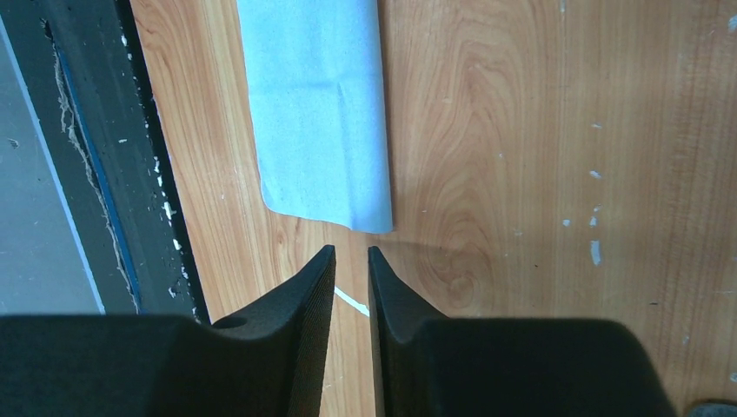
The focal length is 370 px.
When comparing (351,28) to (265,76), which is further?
(265,76)

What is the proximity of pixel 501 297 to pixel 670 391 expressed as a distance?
60mm

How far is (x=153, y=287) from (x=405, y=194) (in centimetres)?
21.4

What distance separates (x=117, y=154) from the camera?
9.27 inches

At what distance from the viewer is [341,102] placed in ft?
0.487

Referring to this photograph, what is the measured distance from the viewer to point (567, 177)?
4.72 inches

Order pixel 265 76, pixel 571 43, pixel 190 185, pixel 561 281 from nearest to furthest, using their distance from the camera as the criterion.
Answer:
pixel 571 43
pixel 561 281
pixel 265 76
pixel 190 185

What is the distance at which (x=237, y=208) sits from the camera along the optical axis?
19.9 centimetres

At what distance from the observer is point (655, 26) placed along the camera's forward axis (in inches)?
3.89

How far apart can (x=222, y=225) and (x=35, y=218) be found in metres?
0.230

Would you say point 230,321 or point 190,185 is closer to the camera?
point 230,321

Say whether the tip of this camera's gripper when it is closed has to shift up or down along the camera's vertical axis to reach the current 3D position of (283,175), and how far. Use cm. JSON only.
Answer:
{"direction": "up", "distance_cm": 3.4}

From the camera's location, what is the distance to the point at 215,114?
0.185 metres

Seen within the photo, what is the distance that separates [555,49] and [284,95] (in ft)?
0.344

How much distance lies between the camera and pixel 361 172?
154mm

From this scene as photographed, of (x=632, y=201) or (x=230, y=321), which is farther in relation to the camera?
(x=632, y=201)

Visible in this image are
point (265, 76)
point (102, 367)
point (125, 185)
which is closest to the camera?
point (102, 367)

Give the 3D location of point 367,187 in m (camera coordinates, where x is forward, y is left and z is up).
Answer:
(0.154, -0.001, 0.008)

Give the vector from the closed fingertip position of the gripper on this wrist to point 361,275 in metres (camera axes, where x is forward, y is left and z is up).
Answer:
(0.024, -0.004, -0.013)

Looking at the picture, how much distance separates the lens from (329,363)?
20.2 cm

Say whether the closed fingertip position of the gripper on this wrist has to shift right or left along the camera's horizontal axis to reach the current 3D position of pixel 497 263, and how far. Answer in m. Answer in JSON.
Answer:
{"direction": "right", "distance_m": 0.055}

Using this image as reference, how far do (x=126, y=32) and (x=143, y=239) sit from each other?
5.10 inches

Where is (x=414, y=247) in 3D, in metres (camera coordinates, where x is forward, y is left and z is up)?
(0.155, -0.021, -0.017)

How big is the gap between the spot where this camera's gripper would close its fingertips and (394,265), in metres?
0.023

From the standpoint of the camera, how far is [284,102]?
6.39 inches

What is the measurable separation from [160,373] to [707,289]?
14.4 centimetres

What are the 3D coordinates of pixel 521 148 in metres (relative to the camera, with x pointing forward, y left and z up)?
(0.124, -0.052, 0.019)
